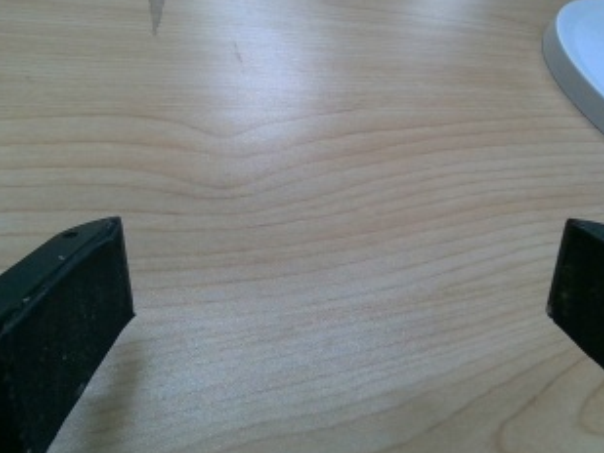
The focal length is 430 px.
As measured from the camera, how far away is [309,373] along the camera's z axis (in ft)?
0.361

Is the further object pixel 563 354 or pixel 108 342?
pixel 563 354

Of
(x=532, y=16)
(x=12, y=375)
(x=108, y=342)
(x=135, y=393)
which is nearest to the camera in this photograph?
(x=12, y=375)

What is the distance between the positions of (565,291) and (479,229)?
68 mm

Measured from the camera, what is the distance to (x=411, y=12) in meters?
0.246

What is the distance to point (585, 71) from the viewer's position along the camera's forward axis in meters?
0.222

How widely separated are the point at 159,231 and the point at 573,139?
0.630 ft

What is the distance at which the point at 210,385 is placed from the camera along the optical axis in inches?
4.07

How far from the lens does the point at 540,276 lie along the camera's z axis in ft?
0.480

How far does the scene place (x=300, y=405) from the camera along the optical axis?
10.5 cm

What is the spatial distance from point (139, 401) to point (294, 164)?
91 mm

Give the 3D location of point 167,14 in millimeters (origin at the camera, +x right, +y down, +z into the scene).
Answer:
(-63, -98, 194)

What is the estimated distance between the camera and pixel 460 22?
252mm

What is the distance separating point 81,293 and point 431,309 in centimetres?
9.7

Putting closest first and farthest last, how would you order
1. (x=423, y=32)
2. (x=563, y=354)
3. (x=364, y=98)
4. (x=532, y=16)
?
(x=563, y=354) < (x=364, y=98) < (x=423, y=32) < (x=532, y=16)

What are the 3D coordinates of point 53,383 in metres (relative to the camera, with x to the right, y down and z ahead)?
(-0.037, 0.024, 0.063)

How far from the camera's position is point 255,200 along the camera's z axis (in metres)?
0.140

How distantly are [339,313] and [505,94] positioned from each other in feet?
0.518

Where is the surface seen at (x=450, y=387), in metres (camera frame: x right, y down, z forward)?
(0.040, 0.044, 0.115)

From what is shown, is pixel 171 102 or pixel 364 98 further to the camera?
pixel 364 98

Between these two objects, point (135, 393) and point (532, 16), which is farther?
point (532, 16)

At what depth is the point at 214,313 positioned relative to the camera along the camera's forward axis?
0.376 ft

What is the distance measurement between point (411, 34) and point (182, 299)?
0.192 m
